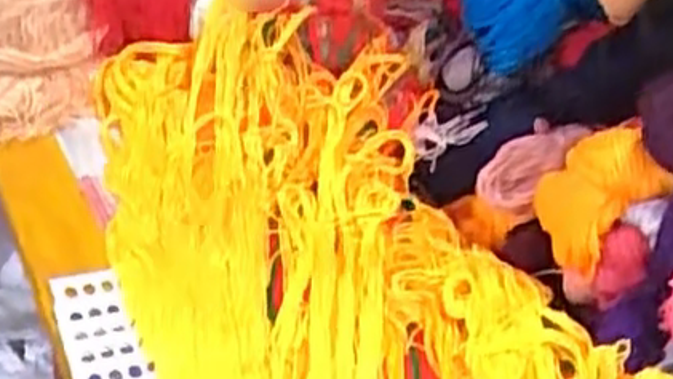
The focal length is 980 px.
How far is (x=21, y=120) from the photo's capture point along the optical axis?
865 mm

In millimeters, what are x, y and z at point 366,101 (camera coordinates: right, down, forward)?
(26, -76, 846)

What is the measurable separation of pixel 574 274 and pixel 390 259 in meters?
0.13

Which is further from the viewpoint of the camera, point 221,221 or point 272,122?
point 272,122

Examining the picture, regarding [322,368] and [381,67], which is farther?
[381,67]

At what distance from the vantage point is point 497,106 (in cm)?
79.8

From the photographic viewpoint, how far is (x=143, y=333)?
0.68 m

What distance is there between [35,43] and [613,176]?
50.4 centimetres

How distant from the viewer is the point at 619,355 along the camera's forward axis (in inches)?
25.37

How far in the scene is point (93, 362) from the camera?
65.2 cm

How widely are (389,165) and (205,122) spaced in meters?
0.17

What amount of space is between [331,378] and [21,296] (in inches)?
19.61

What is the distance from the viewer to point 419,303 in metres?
0.69

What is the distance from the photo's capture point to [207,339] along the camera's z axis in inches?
26.53

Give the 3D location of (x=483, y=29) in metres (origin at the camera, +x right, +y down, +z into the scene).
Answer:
(0.116, -0.126, 0.781)

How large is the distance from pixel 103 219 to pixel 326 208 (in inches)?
7.25

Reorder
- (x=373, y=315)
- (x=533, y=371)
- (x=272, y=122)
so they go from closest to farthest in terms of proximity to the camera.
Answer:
1. (x=533, y=371)
2. (x=373, y=315)
3. (x=272, y=122)

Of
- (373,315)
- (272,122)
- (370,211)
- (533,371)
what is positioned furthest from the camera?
(272,122)

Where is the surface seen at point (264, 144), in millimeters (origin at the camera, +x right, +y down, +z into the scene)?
(-65, -40, 877)

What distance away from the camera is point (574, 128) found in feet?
2.46

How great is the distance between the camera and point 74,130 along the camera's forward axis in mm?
907

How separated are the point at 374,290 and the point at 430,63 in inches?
10.42

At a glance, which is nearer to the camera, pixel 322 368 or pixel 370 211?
pixel 322 368
